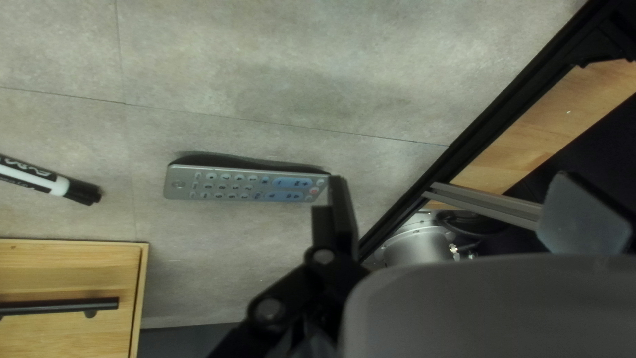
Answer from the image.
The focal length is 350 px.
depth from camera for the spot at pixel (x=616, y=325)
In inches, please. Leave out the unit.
2.7
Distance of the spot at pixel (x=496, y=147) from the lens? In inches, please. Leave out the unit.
15.3
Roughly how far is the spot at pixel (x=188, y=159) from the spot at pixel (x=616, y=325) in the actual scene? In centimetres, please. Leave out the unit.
30.3
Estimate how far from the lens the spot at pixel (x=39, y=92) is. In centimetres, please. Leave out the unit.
24.1
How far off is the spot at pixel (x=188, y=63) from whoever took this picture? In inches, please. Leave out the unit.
9.5
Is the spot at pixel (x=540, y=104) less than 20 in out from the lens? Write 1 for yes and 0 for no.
1
